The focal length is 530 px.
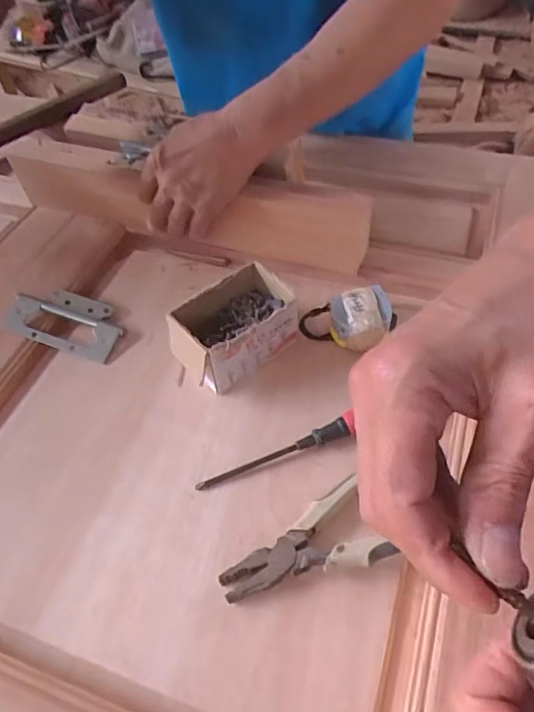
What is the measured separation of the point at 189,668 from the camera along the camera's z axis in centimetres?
38.4

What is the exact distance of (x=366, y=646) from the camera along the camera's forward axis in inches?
15.14

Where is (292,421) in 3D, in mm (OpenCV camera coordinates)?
(25, 62, 504)

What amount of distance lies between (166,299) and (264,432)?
0.212 meters

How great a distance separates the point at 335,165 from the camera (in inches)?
28.63

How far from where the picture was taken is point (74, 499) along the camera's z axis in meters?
0.466

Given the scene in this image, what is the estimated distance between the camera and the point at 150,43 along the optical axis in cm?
125.2

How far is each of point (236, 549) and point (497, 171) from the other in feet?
1.953

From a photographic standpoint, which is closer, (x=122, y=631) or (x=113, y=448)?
(x=122, y=631)

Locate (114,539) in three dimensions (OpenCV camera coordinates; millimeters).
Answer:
(-127, 153, 445)

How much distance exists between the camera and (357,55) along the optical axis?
52.9cm

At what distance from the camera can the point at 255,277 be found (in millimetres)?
550

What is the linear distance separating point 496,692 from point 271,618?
0.246 m

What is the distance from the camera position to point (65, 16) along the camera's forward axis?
131.7cm

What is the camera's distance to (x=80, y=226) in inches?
26.77

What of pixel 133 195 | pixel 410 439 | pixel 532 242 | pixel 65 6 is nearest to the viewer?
pixel 410 439

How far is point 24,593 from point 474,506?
1.273 feet

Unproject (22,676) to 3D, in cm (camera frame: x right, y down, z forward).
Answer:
(-17.4, 22.8, 37.9)

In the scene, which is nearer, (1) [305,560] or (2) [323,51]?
(1) [305,560]

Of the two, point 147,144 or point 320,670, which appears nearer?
point 320,670

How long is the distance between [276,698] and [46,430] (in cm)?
30.6

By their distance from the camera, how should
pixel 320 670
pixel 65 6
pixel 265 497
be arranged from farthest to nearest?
pixel 65 6
pixel 265 497
pixel 320 670

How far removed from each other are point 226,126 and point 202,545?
39.4 cm
